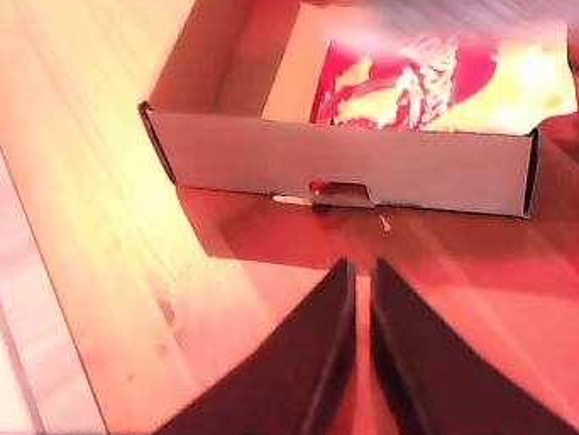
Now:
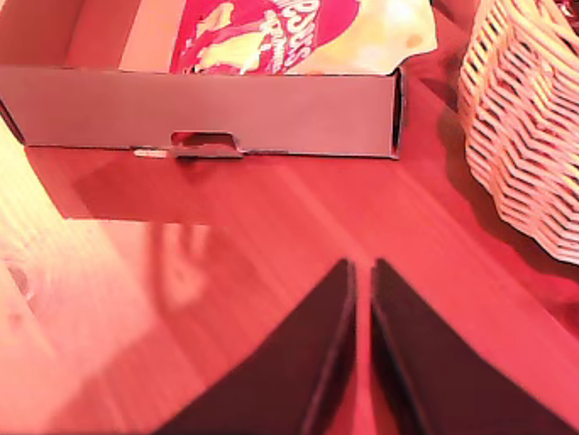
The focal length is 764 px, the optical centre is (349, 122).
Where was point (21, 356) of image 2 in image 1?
[165, 385]
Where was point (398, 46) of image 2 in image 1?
[537, 107]
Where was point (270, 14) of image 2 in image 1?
[407, 71]
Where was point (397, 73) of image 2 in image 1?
[534, 134]
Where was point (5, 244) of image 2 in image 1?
[156, 278]
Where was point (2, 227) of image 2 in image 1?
[152, 262]
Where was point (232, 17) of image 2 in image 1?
[371, 73]
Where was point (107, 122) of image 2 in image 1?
[253, 168]
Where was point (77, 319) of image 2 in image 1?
[216, 354]
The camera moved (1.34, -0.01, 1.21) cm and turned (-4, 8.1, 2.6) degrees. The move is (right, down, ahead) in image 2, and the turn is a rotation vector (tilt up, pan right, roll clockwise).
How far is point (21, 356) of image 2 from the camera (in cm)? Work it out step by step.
In image 1: (165, 385)
Lens distortion: small
Without the rotation = (165, 385) rotated by (4, -8.1, -2.6) degrees = (63, 347)
Disparity in x = 63 − 21 = 42 px
Pixels from centre = 63 − 349 = -286 px
Depth = (focal length × move right − pixels from centre × move ahead) ÷ disparity = (764 × 1.34 − (-286) × 1.21) ÷ 42 = (1023.76 − (-346.06)) ÷ 42 = 1369.82 ÷ 42 = 32.6 cm
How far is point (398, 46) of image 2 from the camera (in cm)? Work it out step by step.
In image 1: (537, 107)
Lens distortion: small
Without the rotation = (537, 107) rotated by (4, -8.1, -2.6) degrees = (424, 48)
Disparity in x = 424 − 398 = 26 px
Pixels from centre = 424 − 349 = 75 px
Depth = (focal length × move right − pixels from centre × move ahead) ÷ disparity = (764 × 1.34 − 75 × 1.21) ÷ 26 = (1023.76 − 90.75) ÷ 26 = 933.01 ÷ 26 = 35.9 cm
